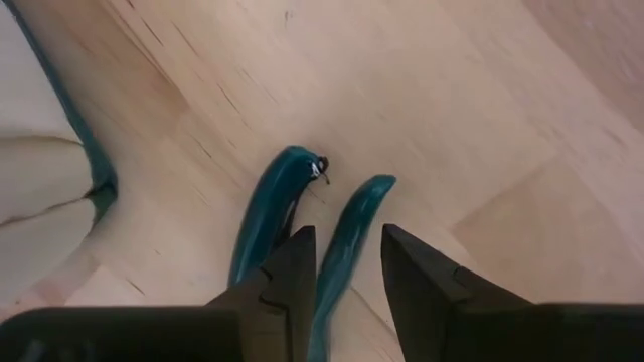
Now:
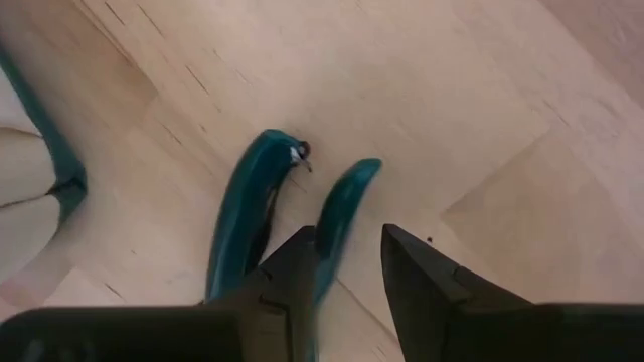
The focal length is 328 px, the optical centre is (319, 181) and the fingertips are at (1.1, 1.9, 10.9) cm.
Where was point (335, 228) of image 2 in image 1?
[350, 238]
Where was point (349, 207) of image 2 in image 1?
[365, 219]
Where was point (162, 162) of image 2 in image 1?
[191, 172]
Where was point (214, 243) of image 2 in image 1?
[237, 249]
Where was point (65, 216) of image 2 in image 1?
[98, 218]
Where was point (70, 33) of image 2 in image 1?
[111, 50]
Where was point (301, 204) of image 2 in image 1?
[319, 215]
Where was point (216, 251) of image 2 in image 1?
[239, 256]
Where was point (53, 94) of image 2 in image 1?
[91, 103]
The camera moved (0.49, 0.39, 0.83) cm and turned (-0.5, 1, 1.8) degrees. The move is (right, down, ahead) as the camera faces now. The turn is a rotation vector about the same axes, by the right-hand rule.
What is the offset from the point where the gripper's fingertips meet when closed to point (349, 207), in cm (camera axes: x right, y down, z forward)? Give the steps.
Match in image 1: (365, 219)
Lens distortion: small
Corrected for the turn = (365, 219) rotated by (0.5, -1, -1.8) degrees = (360, 215)
Parallax in x = 360 - 349 = 11 px
Pixels from centre = 360 - 319 = 41 px
Depth = (focal length * move right - pixels from centre * move ahead) / parallax = (328 * 0.49 - 41 * 0.83) / 11 = (160.72 - 34.03) / 11 = 126.69 / 11 = 11.5 cm
Right of the camera = (x - centre x) * depth / focal length = (349 - 319) * 11.5 / 328 = 1.1 cm
Down from the camera = (y - centre y) * depth / focal length = (207 - 181) * 11.5 / 328 = 0.9 cm
From the fingertips = (right, down, depth) - fingertips = (1.1, 0.9, 11.5) - (1.1, 1.9, 10.9) = (0.0, -1.0, 0.6) cm
Between the fingers? maybe
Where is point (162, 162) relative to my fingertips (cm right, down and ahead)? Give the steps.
Match in image 1: (191, 172)
Lens distortion: small
Corrected for the turn = (191, 172) rotated by (0.5, -1, -1.8) degrees = (184, 173)
Parallax in x = 184 - 162 = 22 px
Pixels from centre = 184 - 319 = -135 px
Depth = (focal length * move right - pixels from centre * move ahead) / parallax = (328 * 0.49 - (-135) * 0.83) / 22 = (160.72 - (-112.05)) / 22 = 272.77 / 22 = 12.4 cm
Right of the camera = (x - centre x) * depth / focal length = (162 - 319) * 12.4 / 328 = -5.9 cm
Down from the camera = (y - centre y) * depth / focal length = (162 - 181) * 12.4 / 328 = -0.7 cm
From the fingertips = (right, down, depth) - fingertips = (-5.9, -0.7, 12.4) - (1.1, 1.9, 10.9) = (-7.0, -2.6, 1.5) cm
Between the fingers? no
